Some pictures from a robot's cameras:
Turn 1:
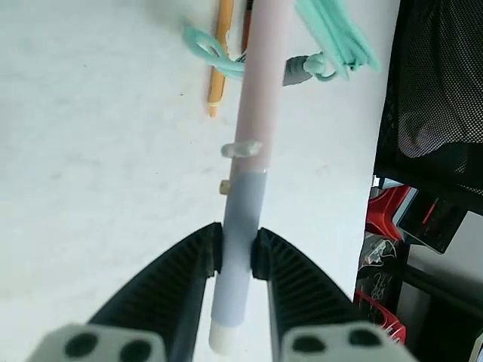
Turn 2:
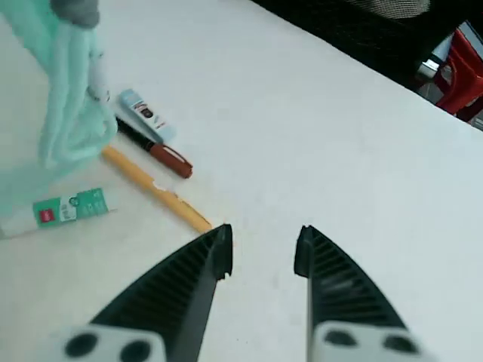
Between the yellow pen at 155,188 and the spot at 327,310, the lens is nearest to the spot at 327,310.
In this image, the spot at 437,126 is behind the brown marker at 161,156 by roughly 109 millimetres.
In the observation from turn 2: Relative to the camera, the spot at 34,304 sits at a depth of 238 millimetres.
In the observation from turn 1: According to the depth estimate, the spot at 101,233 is 292 millimetres from the camera.
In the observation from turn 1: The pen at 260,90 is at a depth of 124 millimetres.
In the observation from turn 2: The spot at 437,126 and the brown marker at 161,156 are 327 millimetres apart.
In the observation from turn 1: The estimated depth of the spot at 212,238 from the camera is 129 millimetres.
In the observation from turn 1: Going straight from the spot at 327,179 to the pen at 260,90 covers 363 millimetres.
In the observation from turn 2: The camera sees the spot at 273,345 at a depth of 267 millimetres.
